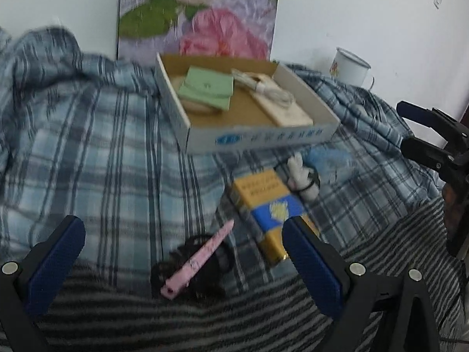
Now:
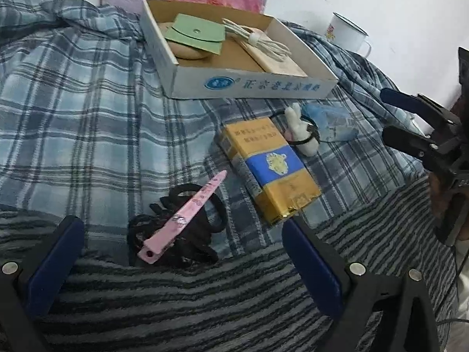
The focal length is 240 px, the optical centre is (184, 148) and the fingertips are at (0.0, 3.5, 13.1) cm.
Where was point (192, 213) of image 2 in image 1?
[205, 257]
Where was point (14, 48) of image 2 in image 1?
[39, 101]
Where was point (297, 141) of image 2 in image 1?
[298, 189]
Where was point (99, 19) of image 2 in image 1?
[117, 75]
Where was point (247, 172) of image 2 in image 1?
[252, 221]
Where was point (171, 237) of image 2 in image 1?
[187, 278]
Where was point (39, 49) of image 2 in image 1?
[64, 106]
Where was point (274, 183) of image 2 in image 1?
[276, 229]
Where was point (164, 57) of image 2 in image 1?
[178, 116]
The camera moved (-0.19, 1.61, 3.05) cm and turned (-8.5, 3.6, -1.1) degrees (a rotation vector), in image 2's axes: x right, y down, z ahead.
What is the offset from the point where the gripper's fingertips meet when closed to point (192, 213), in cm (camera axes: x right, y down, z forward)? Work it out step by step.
Match in image 1: (205, 257)
Lens distortion: small
With the camera's turn undone = (205, 257) rotated by (8.5, -3.6, 1.1) degrees = (187, 216)
Shift in x = 187 - 192 = -5 px, too small to triangulate
Depth: about 13.1 cm
Right of the camera = (x - centre x) * depth / focal length = (192 - 184) * 13.1 / 240 = 0.4 cm
Down from the camera = (y - centre y) * depth / focal length = (213 - 148) * 13.1 / 240 = 3.5 cm
Offset = (right, down, depth) - fingertips = (0.4, 3.5, 13.1) - (0.0, 3.5, 13.1) = (0.4, 0.0, 0.0) cm
Between the fingers? yes
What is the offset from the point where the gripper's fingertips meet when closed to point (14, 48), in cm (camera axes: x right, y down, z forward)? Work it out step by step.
Match in image 1: (39, 101)
Lens distortion: too large to triangulate
Depth: about 21.4 cm
Right of the camera: about -20.4 cm
Down from the camera: about -12.0 cm
Offset = (right, down, depth) - fingertips = (-20.4, -12.0, 21.4) - (0.0, 3.5, 13.1) = (-20.4, -15.5, 8.3) cm
Between the fingers? no
